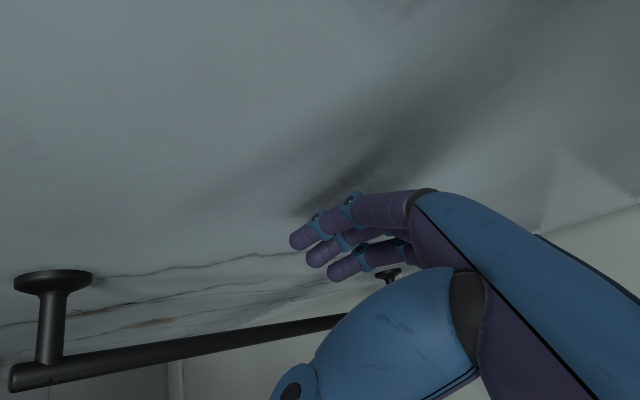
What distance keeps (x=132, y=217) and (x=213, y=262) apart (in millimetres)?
131

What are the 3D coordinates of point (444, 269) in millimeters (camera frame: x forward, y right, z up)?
(88, 32, -18)

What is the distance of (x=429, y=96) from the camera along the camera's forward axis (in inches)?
5.69

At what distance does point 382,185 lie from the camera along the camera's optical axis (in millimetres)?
226

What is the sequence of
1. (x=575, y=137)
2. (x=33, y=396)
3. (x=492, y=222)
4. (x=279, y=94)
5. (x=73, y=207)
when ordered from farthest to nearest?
(x=33, y=396)
(x=575, y=137)
(x=73, y=207)
(x=279, y=94)
(x=492, y=222)

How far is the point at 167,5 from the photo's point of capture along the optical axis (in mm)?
86

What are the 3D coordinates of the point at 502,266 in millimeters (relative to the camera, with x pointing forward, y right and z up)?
(79, 42, -15)

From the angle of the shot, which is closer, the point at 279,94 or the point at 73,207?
the point at 279,94

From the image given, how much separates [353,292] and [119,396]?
985 mm

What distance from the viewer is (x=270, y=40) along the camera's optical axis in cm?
10.2

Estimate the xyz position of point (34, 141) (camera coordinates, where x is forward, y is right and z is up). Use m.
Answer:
(0.121, -0.101, 0.021)

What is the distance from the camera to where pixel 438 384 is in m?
0.079

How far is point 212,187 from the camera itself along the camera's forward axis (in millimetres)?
180

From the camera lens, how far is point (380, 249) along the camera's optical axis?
0.679 ft

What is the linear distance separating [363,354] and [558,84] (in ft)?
0.500

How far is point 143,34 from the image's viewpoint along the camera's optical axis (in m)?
0.092

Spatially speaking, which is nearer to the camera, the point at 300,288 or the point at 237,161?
the point at 237,161

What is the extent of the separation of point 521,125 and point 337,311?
718mm

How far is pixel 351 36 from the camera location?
0.107 metres

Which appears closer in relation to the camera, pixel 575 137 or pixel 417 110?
pixel 417 110

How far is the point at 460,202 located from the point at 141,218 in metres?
0.171

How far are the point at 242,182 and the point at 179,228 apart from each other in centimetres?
7.0

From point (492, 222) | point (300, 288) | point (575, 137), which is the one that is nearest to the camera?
point (492, 222)
